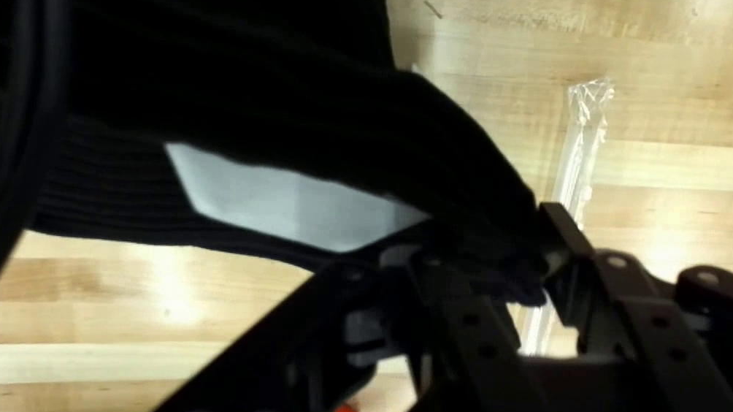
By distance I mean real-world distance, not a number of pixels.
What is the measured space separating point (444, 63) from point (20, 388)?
0.282 m

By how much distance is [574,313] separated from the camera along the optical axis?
5.40 inches

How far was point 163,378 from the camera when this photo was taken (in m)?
0.312

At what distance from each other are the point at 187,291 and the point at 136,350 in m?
0.046

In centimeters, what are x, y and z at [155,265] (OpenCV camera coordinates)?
(-10.7, 3.0, 28.1)

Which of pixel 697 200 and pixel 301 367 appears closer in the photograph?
pixel 301 367

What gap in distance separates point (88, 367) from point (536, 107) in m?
0.275

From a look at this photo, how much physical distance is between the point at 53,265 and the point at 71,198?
0.050m

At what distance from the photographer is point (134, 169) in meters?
0.242

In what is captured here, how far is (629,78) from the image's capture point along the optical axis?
0.861 ft

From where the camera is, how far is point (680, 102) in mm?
272

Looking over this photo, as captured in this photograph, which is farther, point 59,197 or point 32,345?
point 32,345

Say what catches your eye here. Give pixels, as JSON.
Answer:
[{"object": "clear plastic strip", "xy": [582, 146]}, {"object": "cloth", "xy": [282, 66]}]

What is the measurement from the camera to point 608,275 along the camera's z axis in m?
0.120

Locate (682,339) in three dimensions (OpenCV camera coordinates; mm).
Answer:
(55, 23, 90)

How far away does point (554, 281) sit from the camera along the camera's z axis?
15.0 cm

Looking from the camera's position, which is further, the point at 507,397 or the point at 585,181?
the point at 585,181

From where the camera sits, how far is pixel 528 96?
26.0cm
